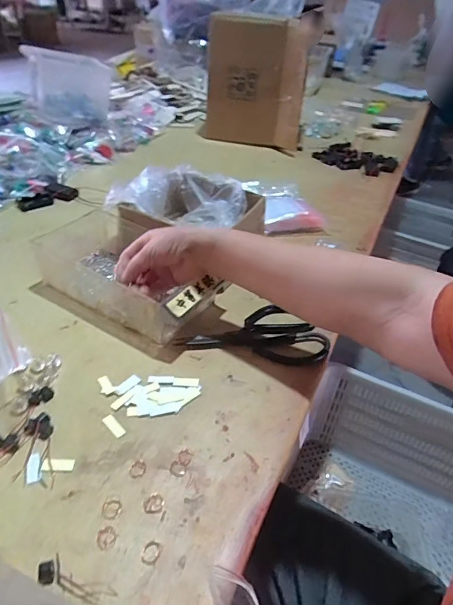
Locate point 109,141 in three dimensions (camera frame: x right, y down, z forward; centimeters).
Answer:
(-27.5, -37.9, 98.4)

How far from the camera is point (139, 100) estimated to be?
1.270m

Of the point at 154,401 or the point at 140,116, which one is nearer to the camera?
the point at 154,401

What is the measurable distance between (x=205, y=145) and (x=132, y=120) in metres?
0.208

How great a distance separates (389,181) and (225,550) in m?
0.923

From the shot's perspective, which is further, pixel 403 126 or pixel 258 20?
pixel 403 126

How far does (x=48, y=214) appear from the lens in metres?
0.733

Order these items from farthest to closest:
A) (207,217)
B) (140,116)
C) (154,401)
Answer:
(140,116) → (207,217) → (154,401)

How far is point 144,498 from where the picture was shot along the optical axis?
357 millimetres

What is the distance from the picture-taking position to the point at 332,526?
56.4 cm

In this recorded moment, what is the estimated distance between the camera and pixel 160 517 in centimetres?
34.6

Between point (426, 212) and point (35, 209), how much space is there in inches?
71.70

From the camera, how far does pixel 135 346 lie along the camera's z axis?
19.94 inches

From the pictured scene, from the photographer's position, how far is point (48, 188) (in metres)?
0.811

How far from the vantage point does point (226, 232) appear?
0.473 meters

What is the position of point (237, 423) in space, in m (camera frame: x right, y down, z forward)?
(0.011, 0.122, 0.425)

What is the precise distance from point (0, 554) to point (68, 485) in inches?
2.59

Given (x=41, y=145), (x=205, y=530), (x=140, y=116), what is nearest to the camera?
(x=205, y=530)

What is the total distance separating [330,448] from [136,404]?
0.961m

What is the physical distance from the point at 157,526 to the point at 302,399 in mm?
192

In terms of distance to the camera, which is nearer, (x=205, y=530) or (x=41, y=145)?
(x=205, y=530)

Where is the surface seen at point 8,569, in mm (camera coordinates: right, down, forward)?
(-160, 196, 308)

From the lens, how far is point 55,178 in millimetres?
836
